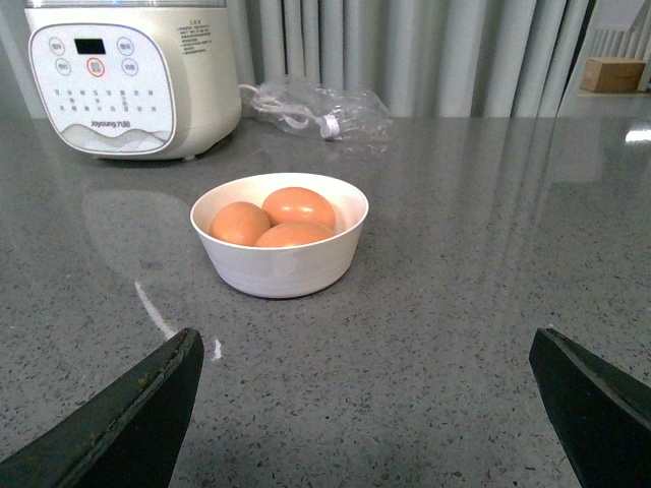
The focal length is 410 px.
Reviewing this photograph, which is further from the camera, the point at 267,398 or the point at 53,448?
the point at 267,398

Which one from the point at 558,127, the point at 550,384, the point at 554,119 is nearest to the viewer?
the point at 550,384

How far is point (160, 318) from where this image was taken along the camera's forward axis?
245 mm

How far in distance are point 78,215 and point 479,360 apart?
0.358m

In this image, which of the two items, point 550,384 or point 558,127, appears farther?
point 558,127

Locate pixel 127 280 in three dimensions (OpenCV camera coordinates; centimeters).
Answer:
(-13.8, 2.2, 28.0)

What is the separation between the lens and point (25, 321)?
0.244 metres

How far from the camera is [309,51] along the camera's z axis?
647mm

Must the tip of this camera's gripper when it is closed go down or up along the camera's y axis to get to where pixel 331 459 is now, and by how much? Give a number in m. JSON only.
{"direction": "down", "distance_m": 0.066}

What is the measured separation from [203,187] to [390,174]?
0.203 metres

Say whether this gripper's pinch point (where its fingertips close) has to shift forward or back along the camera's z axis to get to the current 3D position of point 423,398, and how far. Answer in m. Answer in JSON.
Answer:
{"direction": "forward", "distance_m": 0.094}

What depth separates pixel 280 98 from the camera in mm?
643

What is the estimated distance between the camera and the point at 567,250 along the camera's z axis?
12.18 inches

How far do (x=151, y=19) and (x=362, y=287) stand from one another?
33.9 centimetres

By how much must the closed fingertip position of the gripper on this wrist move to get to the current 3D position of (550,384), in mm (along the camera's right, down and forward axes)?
(44, 9, -7)

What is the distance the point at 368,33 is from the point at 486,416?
62.0 cm

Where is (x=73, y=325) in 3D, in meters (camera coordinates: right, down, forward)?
(-0.151, 0.046, 0.240)

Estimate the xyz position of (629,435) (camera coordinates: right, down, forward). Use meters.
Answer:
(0.054, 0.034, 0.072)

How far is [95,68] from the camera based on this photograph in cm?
40.8

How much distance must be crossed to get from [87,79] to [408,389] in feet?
1.423

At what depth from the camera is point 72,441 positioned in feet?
0.203

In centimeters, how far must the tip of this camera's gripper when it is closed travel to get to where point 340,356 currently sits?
12.3

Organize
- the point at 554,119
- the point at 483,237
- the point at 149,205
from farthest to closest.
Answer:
the point at 554,119 → the point at 149,205 → the point at 483,237

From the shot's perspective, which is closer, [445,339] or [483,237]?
[445,339]

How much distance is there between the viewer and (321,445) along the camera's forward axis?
0.174 metres

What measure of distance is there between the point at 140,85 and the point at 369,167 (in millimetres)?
259

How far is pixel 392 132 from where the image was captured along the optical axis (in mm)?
570
